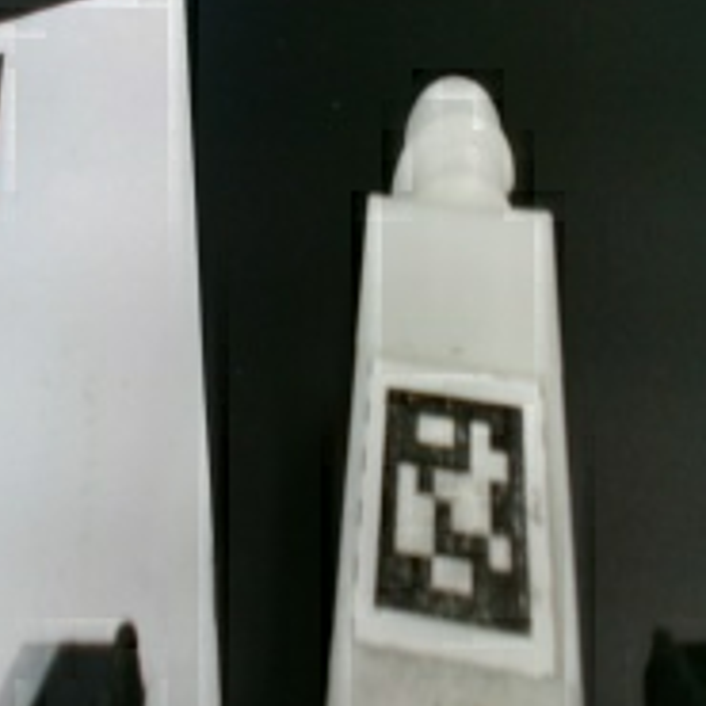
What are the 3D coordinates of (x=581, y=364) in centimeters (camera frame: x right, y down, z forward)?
(4.7, 0.1, 12.5)

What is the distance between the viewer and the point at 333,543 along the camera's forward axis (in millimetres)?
112

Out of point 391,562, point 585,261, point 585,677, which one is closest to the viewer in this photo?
point 391,562

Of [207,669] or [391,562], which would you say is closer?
[391,562]

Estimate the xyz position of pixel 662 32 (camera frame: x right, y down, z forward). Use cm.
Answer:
(8.3, -4.8, 16.2)

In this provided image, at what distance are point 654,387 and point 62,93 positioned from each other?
14.9cm

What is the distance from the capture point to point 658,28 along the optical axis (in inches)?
6.43

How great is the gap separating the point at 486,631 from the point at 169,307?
86 mm

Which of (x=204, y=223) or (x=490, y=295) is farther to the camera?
(x=204, y=223)

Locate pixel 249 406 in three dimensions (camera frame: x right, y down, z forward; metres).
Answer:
(-0.021, 0.006, 0.124)

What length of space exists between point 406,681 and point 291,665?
0.04m

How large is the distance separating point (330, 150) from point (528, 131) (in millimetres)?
49

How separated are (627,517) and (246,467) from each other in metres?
0.07

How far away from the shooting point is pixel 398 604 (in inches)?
2.97

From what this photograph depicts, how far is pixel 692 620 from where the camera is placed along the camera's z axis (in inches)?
4.12

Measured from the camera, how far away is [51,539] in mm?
114

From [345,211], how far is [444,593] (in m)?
0.08

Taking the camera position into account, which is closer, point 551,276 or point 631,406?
point 551,276

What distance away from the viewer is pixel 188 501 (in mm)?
116

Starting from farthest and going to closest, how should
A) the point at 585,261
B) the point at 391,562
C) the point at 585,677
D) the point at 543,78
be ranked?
the point at 543,78, the point at 585,261, the point at 585,677, the point at 391,562

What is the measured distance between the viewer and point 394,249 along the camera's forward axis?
98mm

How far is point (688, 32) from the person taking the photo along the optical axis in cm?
16.2

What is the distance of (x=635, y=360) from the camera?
12.5 centimetres
